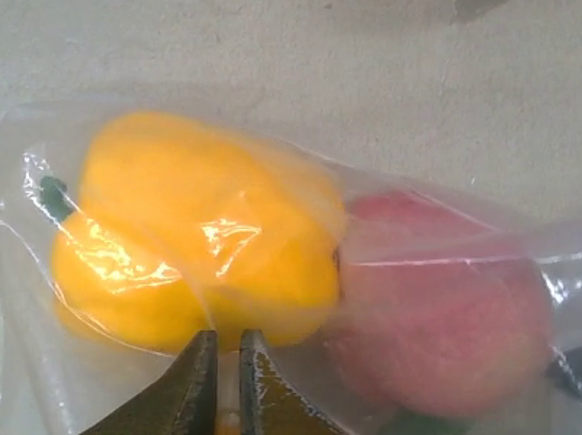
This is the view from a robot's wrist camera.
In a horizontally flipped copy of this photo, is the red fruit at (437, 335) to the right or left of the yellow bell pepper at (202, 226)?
left

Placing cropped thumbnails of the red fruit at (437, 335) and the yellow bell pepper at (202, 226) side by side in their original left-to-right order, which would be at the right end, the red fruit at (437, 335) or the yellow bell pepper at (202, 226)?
the red fruit

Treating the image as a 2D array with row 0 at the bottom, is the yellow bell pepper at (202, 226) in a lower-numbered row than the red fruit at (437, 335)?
no

